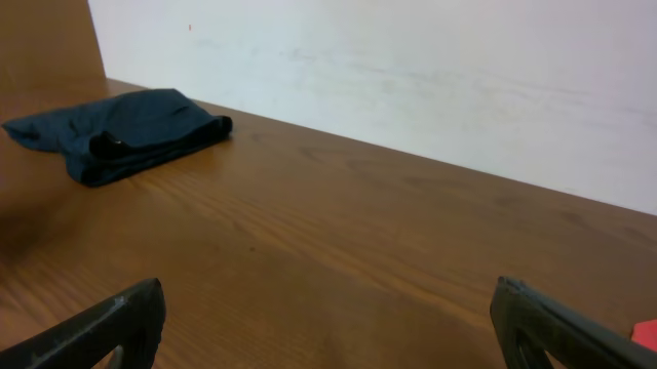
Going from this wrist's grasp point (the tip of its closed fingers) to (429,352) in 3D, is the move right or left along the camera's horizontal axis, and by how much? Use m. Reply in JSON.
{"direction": "right", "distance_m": 0.085}

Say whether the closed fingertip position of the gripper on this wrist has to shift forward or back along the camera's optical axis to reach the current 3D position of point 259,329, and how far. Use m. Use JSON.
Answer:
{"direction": "forward", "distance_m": 0.184}

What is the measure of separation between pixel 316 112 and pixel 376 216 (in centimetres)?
31.6

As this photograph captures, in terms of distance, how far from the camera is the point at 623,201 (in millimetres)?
490

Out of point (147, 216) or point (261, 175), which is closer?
point (147, 216)

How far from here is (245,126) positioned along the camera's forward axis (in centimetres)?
68.0

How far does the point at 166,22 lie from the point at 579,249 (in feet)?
2.94

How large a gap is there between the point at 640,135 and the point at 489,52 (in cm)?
22.9

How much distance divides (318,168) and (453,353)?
33.6 cm

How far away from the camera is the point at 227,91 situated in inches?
30.13

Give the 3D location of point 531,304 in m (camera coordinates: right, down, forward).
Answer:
(0.049, 0.029, 0.078)

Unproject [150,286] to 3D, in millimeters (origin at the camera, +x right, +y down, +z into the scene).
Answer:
(-47, 28, 89)

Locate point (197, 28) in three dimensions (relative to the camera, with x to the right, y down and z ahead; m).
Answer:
(-0.282, -0.343, 0.731)

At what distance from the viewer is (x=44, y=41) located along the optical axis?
2.631 ft

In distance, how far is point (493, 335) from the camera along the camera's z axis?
0.947 ft

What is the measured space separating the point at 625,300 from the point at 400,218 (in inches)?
9.46

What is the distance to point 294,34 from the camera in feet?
2.06

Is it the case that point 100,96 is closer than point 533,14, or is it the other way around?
point 533,14

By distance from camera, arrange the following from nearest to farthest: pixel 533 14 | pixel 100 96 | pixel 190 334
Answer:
pixel 190 334 < pixel 533 14 < pixel 100 96

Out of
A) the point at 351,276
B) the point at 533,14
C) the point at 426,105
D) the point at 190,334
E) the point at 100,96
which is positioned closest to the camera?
the point at 190,334

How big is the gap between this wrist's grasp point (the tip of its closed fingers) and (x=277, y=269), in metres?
0.26

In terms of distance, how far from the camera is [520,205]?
19.07 inches

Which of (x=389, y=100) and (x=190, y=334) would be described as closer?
(x=190, y=334)

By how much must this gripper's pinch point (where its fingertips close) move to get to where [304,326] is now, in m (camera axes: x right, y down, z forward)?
(-0.018, 0.088, 0.190)

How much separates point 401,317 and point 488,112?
0.38m

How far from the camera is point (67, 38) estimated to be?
2.758ft

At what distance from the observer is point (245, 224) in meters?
0.40
